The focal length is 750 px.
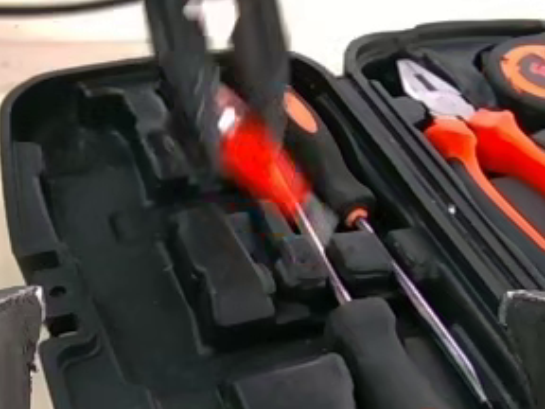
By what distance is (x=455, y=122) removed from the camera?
0.31 metres

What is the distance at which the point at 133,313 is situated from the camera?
0.24m

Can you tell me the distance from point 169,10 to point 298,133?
0.07 m

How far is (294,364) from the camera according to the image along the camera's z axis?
0.701 feet

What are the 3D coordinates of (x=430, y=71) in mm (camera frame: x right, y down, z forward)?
(73, -61, 360)

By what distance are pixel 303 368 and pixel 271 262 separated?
4.8 cm

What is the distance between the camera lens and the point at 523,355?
0.10 meters

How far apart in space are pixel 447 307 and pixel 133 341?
0.10m

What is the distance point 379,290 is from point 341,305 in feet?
0.08

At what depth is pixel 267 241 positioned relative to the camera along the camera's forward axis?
256 mm

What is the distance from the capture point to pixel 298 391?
20.6cm

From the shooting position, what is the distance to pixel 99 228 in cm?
26.5

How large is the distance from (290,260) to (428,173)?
0.07 meters

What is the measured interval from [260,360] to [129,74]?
0.483 ft

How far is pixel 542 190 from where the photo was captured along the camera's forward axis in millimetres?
297

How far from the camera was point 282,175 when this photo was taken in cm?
26.7

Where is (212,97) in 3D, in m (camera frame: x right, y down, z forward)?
(-0.020, -0.035, 0.252)

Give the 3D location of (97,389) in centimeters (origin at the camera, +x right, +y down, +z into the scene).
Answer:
(-4.7, 5.0, 19.8)
